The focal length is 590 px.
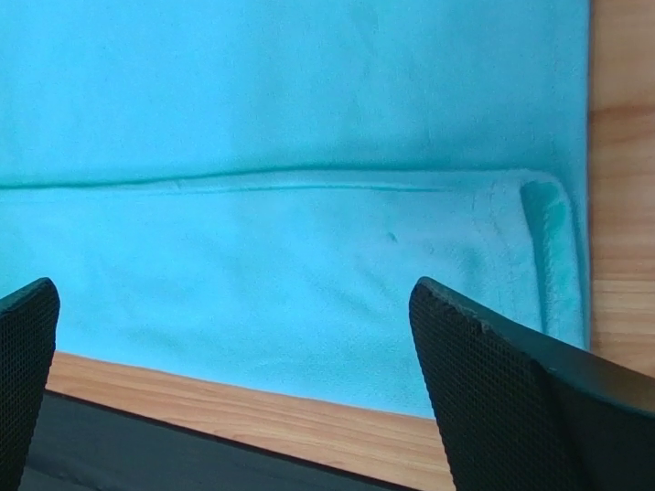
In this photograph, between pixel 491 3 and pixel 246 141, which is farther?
pixel 246 141

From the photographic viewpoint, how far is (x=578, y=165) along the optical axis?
0.216 m

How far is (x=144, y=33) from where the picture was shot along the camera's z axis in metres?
0.268

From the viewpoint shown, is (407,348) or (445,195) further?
(407,348)

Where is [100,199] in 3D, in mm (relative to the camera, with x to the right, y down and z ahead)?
(-124, -25, 307)

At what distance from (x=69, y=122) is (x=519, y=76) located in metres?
0.224

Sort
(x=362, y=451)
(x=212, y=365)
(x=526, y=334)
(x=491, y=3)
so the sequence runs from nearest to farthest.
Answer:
(x=526, y=334), (x=491, y=3), (x=362, y=451), (x=212, y=365)

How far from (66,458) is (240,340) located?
0.590 feet

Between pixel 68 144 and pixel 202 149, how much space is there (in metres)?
0.091

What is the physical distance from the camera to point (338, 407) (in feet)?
0.933

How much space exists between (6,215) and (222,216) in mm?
163

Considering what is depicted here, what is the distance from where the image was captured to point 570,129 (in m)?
0.214

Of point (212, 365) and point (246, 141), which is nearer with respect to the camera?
point (246, 141)

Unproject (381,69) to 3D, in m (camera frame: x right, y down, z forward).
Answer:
(0.020, -0.069, 0.232)

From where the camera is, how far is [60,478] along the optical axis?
386mm

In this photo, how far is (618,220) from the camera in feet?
0.712

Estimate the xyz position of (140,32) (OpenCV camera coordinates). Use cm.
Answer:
(-9.0, -10.3, 26.9)

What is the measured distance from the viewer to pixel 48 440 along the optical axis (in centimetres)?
38.2

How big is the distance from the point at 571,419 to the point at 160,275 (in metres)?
0.253

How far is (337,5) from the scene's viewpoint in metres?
0.231

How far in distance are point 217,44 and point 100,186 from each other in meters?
0.107

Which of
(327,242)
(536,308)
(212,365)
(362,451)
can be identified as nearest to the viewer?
(536,308)

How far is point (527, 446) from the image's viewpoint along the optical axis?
9.5 centimetres
